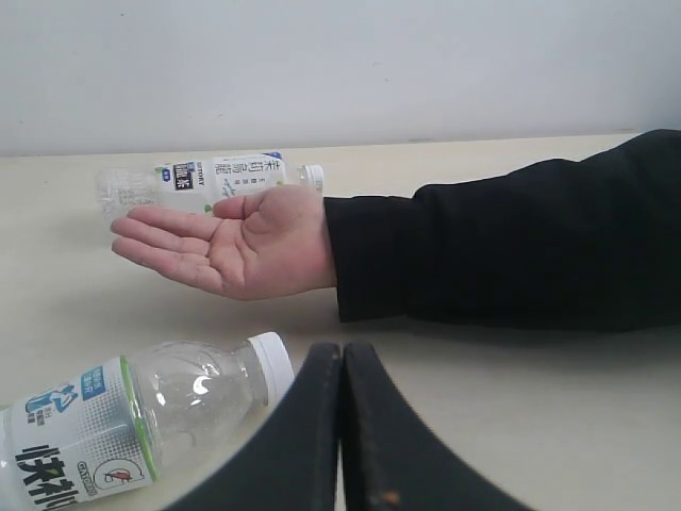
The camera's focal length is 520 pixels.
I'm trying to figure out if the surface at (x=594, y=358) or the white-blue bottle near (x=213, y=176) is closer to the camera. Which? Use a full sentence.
Comparing how far the surface at (x=594, y=358) and the white-blue bottle near (x=213, y=176) are from the camera, the nearer is the surface at (x=594, y=358).
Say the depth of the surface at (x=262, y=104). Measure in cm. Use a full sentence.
Along the camera's viewing axis, the surface at (x=262, y=104) is 66.4 cm out.
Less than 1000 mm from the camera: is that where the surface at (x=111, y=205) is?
yep
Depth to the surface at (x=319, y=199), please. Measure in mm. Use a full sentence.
The distance between the lens and the surface at (x=319, y=199) is 344 mm.
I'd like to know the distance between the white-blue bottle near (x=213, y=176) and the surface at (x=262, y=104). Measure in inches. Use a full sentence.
A straight line from the white-blue bottle near (x=213, y=176) to the surface at (x=262, y=104) would be 8.2 in long.
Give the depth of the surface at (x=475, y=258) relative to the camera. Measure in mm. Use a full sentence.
The camera sees the surface at (x=475, y=258) at a depth of 312 mm.
